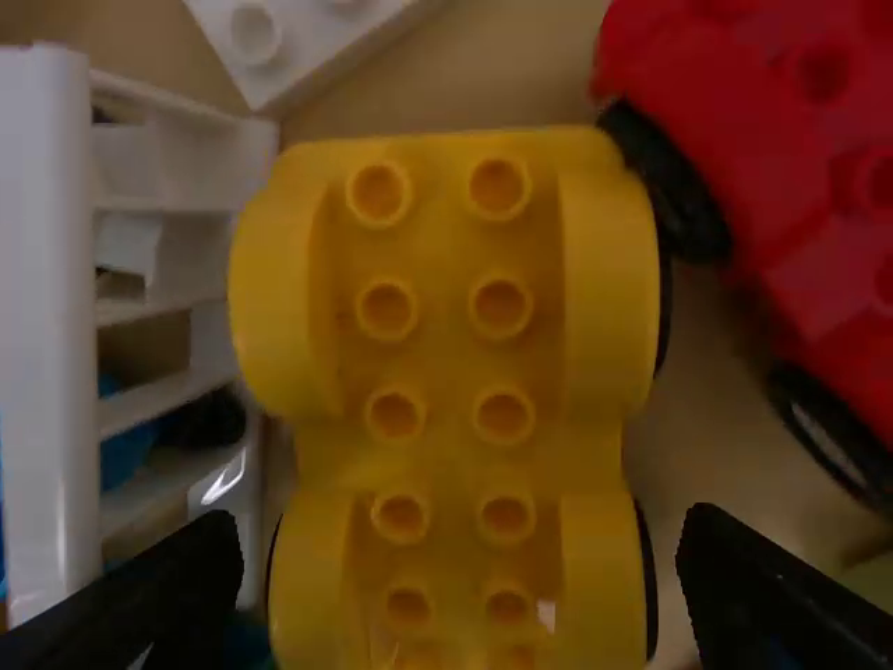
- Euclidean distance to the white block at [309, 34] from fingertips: 9.0 cm.
